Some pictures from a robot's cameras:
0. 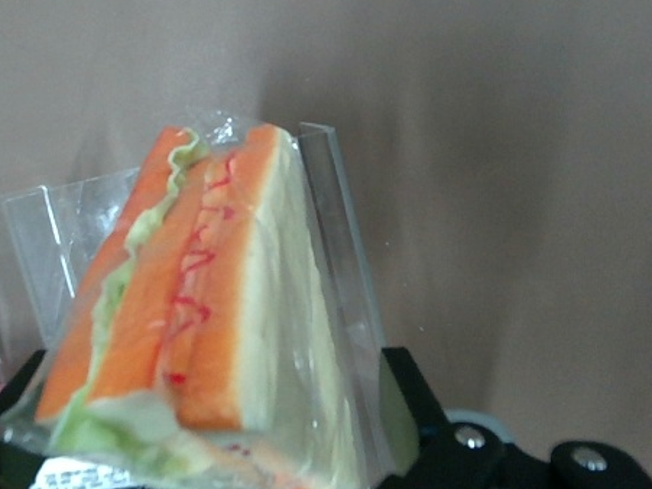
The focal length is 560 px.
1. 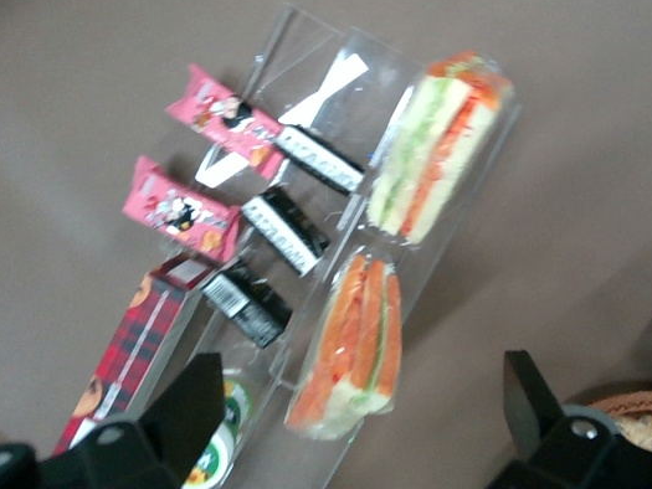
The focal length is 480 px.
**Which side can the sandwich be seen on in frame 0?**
Left

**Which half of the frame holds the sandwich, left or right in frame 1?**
Right

